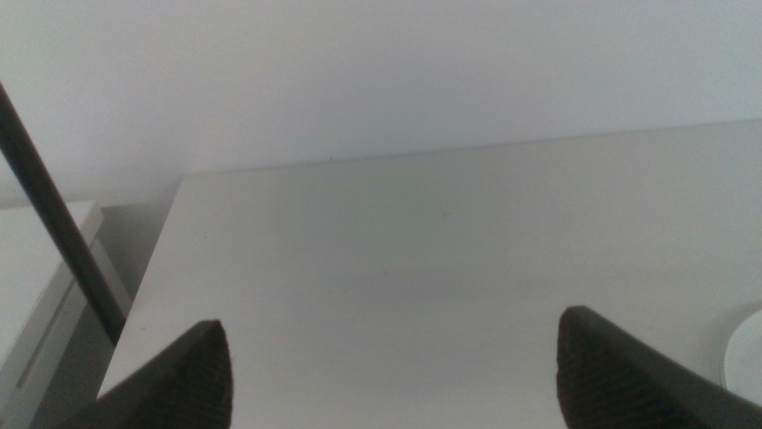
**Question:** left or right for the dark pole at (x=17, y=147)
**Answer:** Left

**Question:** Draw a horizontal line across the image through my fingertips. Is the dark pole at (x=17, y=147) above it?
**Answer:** Yes

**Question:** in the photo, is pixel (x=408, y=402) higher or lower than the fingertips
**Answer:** Lower

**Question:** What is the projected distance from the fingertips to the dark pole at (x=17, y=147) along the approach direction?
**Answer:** 24.5 centimeters

